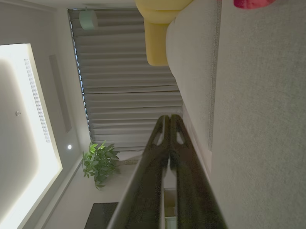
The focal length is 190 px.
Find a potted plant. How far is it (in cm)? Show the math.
Pixel: (100, 163)
Opposite edges: (83, 166), (117, 164)
Size in the image = sqrt((117 - 83)**2 + (166 - 164)**2) = 34 px
True size ~ 60.0 cm
Distance from the camera = focal length * true size / size in the image = 190 * 60.0 / 34 = 335.3 cm
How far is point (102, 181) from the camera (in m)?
3.366
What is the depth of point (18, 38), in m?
2.414
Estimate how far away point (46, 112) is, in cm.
288.7
